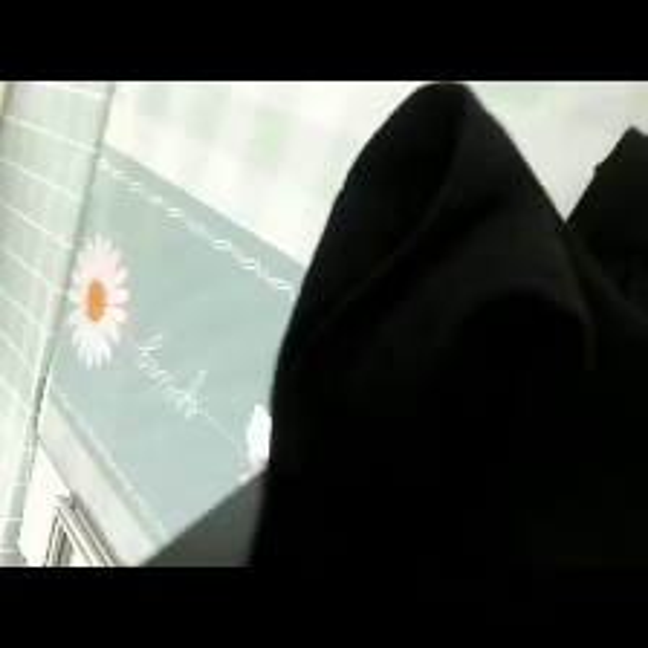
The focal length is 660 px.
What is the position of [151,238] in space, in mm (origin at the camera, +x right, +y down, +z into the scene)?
(-107, -101, 550)

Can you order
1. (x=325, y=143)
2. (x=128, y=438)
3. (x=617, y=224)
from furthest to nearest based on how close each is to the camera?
1. (x=128, y=438)
2. (x=325, y=143)
3. (x=617, y=224)

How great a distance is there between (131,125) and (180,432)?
10.55 inches

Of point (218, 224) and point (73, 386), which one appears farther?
point (73, 386)

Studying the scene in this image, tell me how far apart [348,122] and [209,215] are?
144 millimetres

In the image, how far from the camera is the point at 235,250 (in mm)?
462

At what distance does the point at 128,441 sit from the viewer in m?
0.592

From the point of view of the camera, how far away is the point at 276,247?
1.404ft

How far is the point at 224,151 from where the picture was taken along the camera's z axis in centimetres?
46.9

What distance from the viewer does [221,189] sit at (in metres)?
0.474

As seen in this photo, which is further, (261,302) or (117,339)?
(117,339)

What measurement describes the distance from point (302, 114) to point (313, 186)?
0.155 feet

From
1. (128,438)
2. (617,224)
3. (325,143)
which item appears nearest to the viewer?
(617,224)

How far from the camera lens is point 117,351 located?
1.981 feet

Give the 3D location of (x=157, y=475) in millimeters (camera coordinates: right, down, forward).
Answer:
(-104, 97, 555)

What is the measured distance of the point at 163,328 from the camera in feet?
1.769

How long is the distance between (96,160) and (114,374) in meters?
0.202

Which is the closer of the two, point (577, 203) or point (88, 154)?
point (577, 203)

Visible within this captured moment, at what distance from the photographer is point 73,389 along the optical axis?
26.79 inches

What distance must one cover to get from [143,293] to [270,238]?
0.567 ft

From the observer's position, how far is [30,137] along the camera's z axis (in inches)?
29.54

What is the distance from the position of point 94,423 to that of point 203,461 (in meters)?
0.194

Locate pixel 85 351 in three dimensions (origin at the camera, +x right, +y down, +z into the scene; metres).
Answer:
(-0.194, -0.008, 0.655)
